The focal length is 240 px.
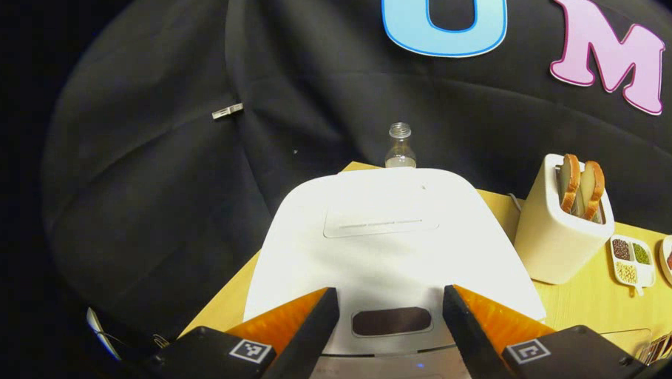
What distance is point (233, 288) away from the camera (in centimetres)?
39.5

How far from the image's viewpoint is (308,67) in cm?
55.6

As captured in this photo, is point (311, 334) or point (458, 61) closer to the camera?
point (311, 334)

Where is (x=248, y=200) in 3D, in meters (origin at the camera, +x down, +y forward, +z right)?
(0.044, 0.853, -0.333)

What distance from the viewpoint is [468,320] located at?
0.091 meters

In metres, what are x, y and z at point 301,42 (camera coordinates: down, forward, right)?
(-0.436, 0.513, -0.118)

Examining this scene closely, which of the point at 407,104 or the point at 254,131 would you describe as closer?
the point at 407,104

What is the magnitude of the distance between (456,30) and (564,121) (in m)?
0.335

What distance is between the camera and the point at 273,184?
84.5cm

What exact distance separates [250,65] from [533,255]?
873mm

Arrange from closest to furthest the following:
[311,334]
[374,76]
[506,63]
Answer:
1. [311,334]
2. [506,63]
3. [374,76]

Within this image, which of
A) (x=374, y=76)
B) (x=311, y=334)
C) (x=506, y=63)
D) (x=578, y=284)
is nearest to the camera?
(x=311, y=334)

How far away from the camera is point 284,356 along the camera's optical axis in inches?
2.99

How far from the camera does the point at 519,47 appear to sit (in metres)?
0.287

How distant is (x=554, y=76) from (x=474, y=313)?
54.0 centimetres

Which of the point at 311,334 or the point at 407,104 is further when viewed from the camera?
the point at 407,104

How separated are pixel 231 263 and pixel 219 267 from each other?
5.4 cm

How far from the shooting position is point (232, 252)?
2.801 feet

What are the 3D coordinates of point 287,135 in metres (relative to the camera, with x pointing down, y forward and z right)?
(-0.194, 0.740, -0.161)

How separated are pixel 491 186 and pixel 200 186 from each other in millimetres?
883

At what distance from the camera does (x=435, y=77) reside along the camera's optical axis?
0.441 m

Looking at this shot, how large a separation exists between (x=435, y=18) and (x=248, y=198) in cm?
85.2

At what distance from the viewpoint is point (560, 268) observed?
0.725 feet
